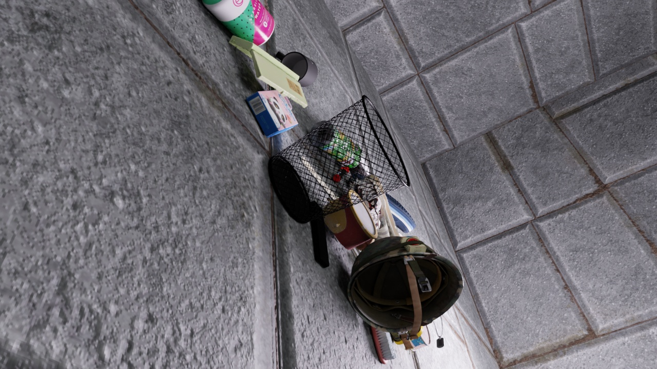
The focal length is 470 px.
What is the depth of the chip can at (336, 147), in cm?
127.5
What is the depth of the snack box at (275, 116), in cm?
97.7
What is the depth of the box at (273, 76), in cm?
101.6
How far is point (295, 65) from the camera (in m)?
1.212
